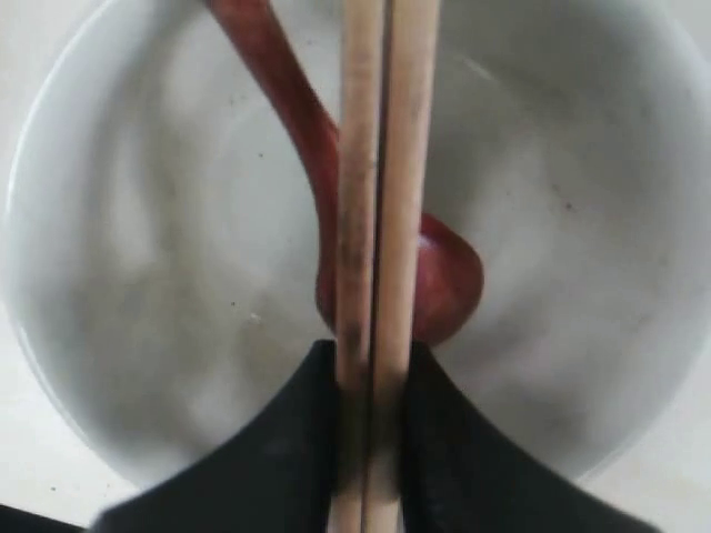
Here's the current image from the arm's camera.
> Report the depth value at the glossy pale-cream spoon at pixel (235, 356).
Not visible.
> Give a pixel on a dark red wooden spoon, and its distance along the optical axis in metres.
(444, 284), 0.128m
